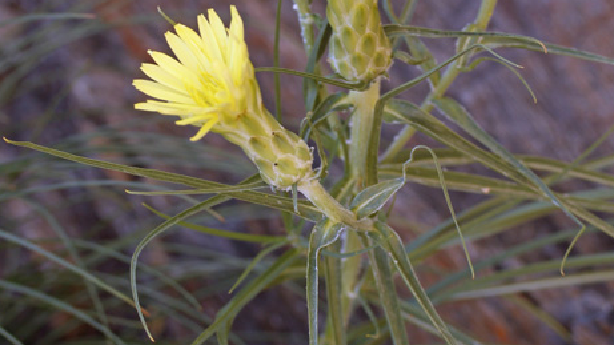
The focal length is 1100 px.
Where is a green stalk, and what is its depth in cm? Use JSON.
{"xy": [482, 15], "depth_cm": 23.4}
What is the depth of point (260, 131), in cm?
20.4
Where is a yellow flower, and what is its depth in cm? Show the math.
Position in the image: (224, 99)
Endpoints: (167, 33), (322, 197)
Size in the image = √((322 - 167)² + (197 - 33)²) = 226 px
Physical size ≈ 4.1 cm
Depth = focal length × physical size / size in the image = 1100 × 4.1 / 226 = 20.0 cm
